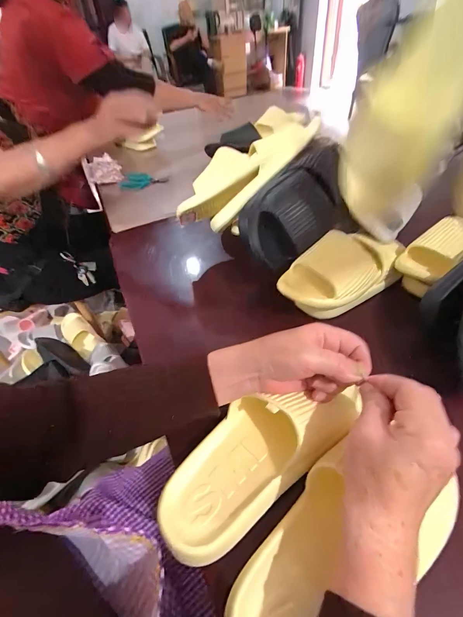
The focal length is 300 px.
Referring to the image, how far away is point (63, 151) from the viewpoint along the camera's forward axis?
0.631 metres

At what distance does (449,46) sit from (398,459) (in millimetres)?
386

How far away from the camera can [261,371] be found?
284 millimetres

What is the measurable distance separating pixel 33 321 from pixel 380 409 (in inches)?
66.54

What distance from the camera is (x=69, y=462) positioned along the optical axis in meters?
0.321

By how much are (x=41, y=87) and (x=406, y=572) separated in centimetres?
145.9

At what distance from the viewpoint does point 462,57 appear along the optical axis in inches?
11.88

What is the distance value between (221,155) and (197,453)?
456mm

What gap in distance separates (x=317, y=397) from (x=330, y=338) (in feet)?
0.207

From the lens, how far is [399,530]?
19.3 centimetres

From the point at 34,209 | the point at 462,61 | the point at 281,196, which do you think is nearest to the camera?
the point at 462,61

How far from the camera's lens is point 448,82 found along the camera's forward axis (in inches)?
12.56

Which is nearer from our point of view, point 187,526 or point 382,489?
point 382,489

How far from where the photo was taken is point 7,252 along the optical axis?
3.049ft

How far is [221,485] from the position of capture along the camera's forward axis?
0.981 ft

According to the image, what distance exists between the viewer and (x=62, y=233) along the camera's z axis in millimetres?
969

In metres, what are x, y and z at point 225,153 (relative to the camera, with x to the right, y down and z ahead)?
(-0.011, -0.262, 0.505)

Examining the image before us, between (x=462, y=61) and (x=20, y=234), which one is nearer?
(x=462, y=61)

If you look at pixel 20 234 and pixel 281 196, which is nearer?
pixel 281 196

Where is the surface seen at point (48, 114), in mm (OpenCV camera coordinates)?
(-682, -723, 1117)

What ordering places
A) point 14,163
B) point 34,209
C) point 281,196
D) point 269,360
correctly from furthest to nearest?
point 34,209, point 14,163, point 281,196, point 269,360

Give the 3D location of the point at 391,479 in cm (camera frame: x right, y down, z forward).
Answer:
(10.7, 11.4, 20.1)

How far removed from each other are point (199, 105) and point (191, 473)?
127.3cm
